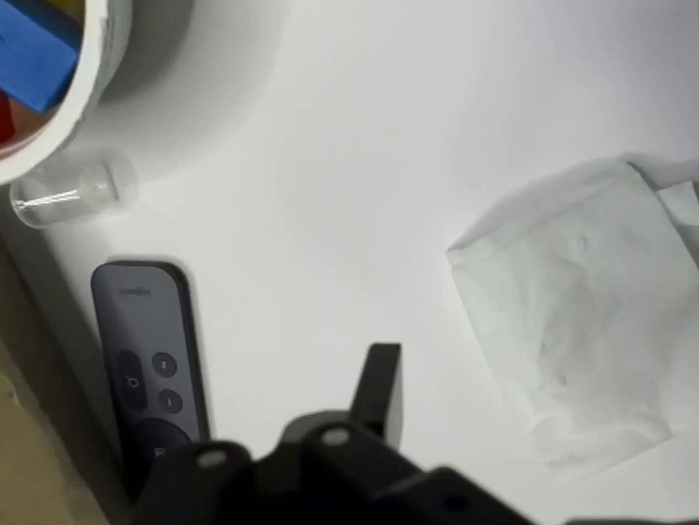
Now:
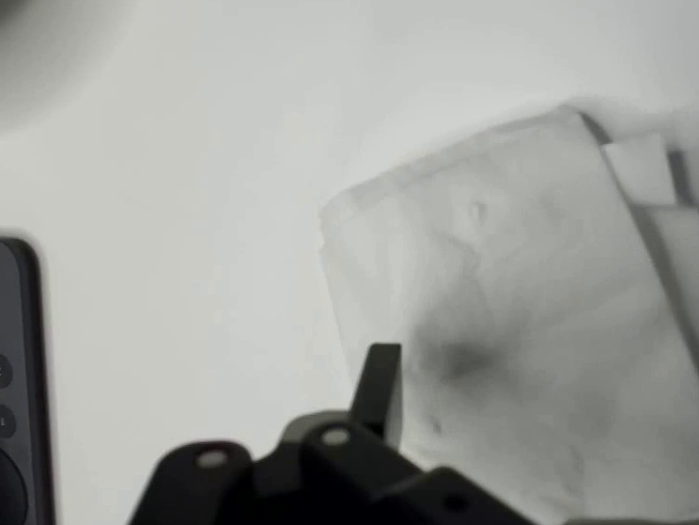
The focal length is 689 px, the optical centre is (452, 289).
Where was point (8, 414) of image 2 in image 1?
[175, 396]
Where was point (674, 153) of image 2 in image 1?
[696, 186]
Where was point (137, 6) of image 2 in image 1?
[270, 81]
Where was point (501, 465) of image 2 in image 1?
[593, 398]
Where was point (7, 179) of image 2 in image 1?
[152, 215]
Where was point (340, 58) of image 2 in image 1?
[447, 124]
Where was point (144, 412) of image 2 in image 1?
[291, 384]
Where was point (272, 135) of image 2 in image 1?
[393, 178]
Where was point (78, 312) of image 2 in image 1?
[227, 315]
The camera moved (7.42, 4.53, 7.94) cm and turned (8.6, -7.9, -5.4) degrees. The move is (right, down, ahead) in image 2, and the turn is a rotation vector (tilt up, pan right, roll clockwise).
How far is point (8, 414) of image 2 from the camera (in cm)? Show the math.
Same point in image 1: (175, 396)
Lens distortion: small
Corrected for the turn = (175, 396) rotated by (-8.6, 7.9, 5.4) degrees = (260, 476)
Parallax in x = 260 - 8 = 252 px
Pixels from centre = 260 - 452 = -192 px
Depth = (focal length × move right - pixels from centre × move ahead) / parallax = (689 × 7.42 - (-192) × 7.94) / 252 = (5112.38 - (-1524.48)) / 252 = 6636.86 / 252 = 26.3 cm
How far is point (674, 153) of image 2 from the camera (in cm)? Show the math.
Same point in image 1: (696, 186)
Lens distortion: small
Corrected for the turn = (696, 186) rotated by (-8.6, 7.9, 5.4) degrees = (811, 316)
Parallax in y = 316 - 153 = 163 px
Pixels from centre = 316 - 289 = 27 px
Depth = (focal length × move down - pixels from centre × move ahead) / parallax = (689 × 4.53 - 27 × 7.94) / 163 = (3121.17 - 214.38) / 163 = 2906.79 / 163 = 17.8 cm
